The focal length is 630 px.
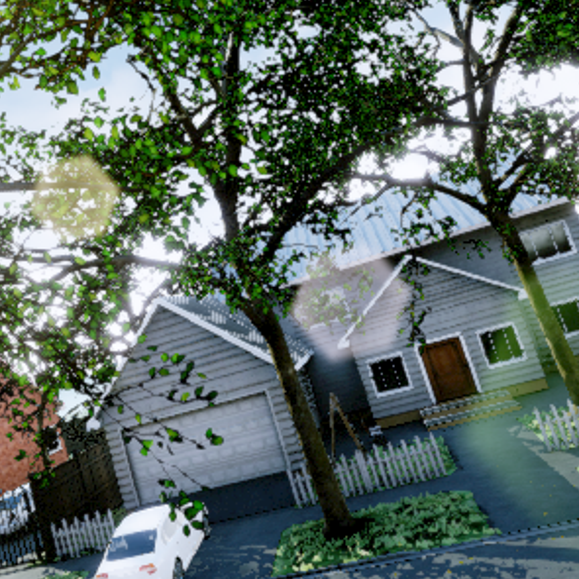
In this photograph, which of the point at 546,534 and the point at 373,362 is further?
the point at 373,362

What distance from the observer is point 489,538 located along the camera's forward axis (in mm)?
13307

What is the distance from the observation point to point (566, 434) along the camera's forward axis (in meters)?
18.0

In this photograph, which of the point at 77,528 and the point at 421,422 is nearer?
the point at 77,528

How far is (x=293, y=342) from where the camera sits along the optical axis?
2623cm

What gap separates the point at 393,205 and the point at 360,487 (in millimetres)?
16104

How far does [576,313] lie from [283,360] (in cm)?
1605

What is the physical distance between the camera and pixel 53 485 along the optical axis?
19.6 meters

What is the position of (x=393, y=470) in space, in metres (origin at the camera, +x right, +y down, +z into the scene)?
(2.75, 5.04, 18.96)

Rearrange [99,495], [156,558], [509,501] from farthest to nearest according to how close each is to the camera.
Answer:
[99,495], [509,501], [156,558]

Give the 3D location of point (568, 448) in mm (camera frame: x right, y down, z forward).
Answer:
(6689, 3846, 17223)

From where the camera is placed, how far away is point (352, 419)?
27524mm

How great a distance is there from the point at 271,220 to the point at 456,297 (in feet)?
46.2

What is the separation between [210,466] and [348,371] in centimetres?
915

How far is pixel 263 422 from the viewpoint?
19.9 m

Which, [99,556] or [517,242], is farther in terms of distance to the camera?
[517,242]

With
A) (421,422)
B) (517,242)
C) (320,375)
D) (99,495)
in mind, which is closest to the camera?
(517,242)

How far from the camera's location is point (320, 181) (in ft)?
47.9

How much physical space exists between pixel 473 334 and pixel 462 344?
0.54 metres

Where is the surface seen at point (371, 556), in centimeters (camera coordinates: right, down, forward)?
(154, 542, 1377)

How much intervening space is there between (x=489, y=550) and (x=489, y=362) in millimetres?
12058

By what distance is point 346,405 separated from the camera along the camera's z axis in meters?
27.5

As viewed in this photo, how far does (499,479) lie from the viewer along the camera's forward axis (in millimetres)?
16115
